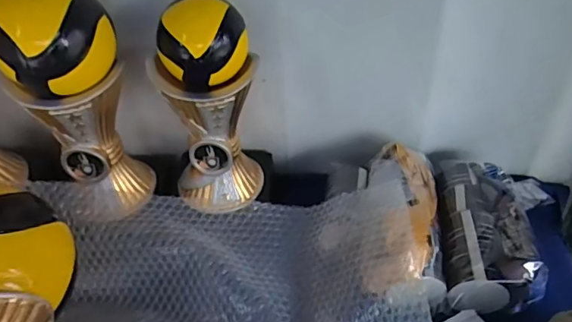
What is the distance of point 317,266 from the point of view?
24.45 inches

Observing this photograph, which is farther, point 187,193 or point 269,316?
point 187,193

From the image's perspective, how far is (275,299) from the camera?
23.57 inches

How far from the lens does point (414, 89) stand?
69.6 centimetres

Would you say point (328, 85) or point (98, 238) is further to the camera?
point (328, 85)

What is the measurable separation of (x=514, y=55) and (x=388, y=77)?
0.219m

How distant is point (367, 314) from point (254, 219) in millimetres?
205

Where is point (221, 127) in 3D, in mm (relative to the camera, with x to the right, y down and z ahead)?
(-78, -41, 617)

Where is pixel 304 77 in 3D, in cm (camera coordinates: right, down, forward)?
(2.8, -11.9, 70.3)

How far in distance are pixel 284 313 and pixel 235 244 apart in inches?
4.52

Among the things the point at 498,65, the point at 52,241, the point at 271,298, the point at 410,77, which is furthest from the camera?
the point at 498,65

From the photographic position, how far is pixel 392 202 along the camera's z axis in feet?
1.952

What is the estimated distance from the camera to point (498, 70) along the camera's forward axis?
2.492ft

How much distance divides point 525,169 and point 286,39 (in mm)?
462

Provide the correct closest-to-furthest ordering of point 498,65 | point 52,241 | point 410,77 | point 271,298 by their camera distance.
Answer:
1. point 52,241
2. point 271,298
3. point 410,77
4. point 498,65

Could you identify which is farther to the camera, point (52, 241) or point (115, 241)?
point (115, 241)

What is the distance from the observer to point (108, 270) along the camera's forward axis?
2.120 feet

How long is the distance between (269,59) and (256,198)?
193 mm

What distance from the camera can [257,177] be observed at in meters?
0.714

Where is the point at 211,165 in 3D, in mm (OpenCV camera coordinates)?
(-96, 6, 655)

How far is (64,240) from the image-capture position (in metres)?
0.556

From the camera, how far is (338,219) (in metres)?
0.643

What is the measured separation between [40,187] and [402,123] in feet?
1.642
